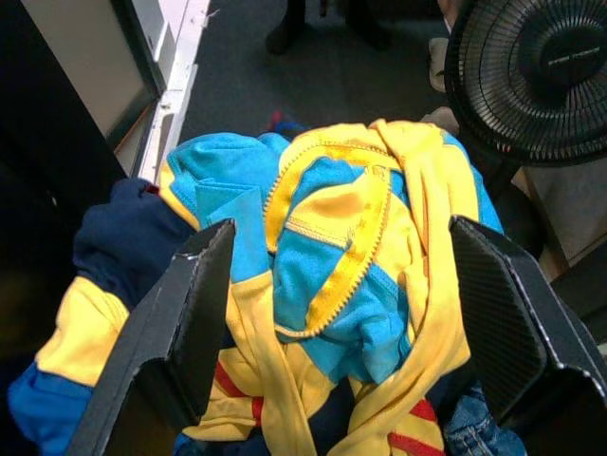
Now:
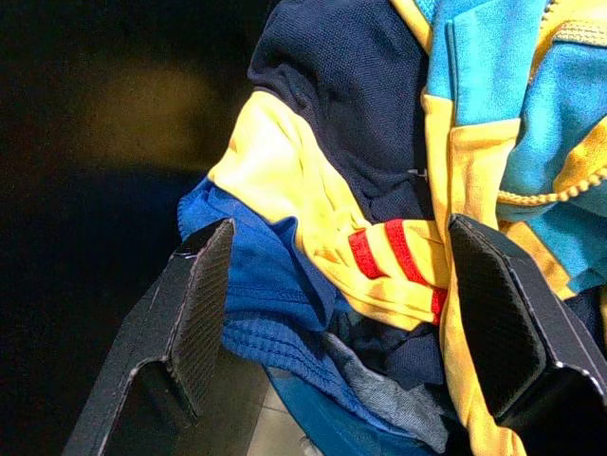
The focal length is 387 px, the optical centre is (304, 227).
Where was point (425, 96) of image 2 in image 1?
hidden
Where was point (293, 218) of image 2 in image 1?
hidden
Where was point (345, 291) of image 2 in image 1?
hidden
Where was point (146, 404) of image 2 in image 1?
on the gripper
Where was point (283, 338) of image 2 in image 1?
out of view
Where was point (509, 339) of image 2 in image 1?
on the gripper
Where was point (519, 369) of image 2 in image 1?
on the gripper
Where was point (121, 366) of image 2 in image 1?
on the gripper
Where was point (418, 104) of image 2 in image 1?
hidden
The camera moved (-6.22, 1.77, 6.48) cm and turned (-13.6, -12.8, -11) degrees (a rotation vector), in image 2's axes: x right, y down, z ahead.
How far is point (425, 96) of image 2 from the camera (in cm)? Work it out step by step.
Match in image 1: hidden, so can't triangulate
Depth ≈ 17.5 cm
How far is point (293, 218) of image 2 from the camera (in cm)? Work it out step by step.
Match in image 1: hidden, so can't triangulate
Depth ≈ 19.5 cm
